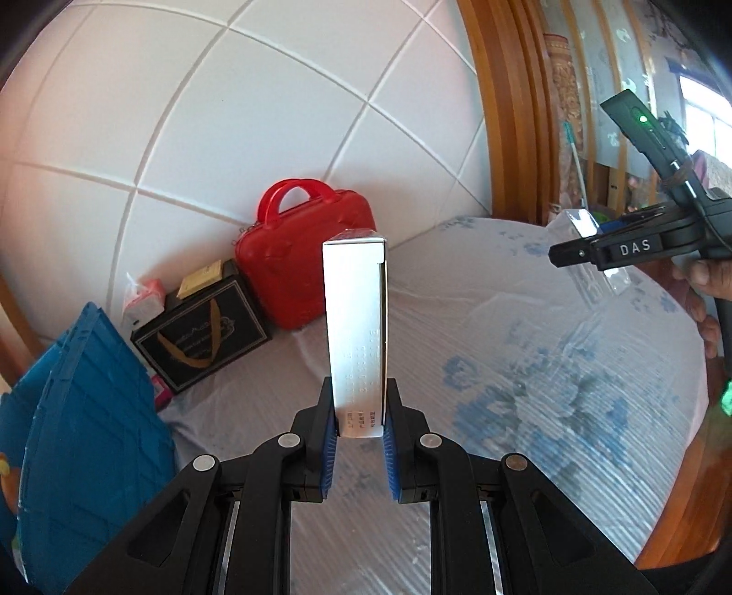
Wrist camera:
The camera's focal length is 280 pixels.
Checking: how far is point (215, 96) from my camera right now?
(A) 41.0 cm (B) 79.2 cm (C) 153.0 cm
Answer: A
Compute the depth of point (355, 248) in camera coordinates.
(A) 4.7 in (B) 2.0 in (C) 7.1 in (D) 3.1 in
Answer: D
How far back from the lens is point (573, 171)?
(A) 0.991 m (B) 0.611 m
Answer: A
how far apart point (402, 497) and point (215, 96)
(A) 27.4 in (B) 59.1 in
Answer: A
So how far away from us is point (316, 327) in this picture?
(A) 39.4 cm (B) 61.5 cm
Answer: B
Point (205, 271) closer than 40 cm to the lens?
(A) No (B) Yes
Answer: A
